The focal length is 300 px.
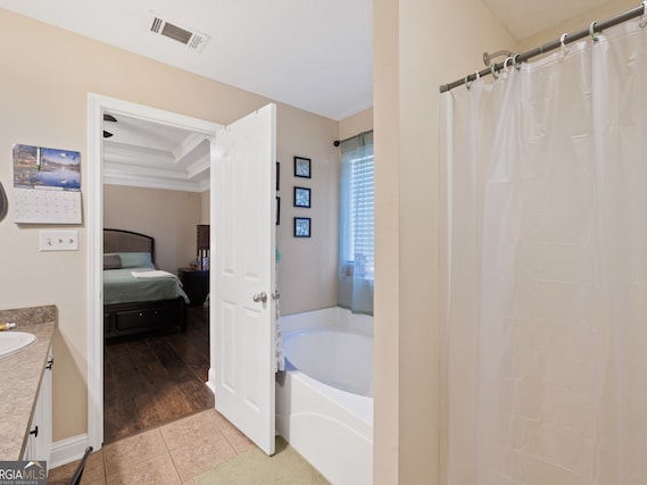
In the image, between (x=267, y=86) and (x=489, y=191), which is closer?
(x=489, y=191)

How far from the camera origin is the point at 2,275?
5.40ft

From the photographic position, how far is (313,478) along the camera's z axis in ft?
5.31

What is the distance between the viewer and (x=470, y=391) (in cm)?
109

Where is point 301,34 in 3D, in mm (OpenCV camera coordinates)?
(-122, -1216, 1741)

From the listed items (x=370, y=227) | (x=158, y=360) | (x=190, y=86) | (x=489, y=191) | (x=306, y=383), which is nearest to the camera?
(x=489, y=191)

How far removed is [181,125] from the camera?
2.14 metres

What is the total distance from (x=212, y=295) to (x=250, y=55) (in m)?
1.75

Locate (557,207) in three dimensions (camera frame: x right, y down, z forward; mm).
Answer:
(750, -113, 912)

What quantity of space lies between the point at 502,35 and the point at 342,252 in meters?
1.98

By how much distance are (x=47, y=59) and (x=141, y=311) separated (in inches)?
114

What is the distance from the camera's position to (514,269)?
99 cm

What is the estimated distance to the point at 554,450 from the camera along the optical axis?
907mm

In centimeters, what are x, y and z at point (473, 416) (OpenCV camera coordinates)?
(56, 64, 107)

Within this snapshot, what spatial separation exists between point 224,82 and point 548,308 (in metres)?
2.49

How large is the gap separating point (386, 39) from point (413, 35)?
0.10 m

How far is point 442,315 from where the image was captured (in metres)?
1.18

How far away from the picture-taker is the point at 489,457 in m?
1.02

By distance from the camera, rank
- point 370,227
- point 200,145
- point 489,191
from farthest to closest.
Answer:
point 200,145
point 370,227
point 489,191

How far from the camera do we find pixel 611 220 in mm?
798

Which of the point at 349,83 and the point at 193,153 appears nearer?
the point at 349,83

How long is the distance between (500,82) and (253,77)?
1.82 metres
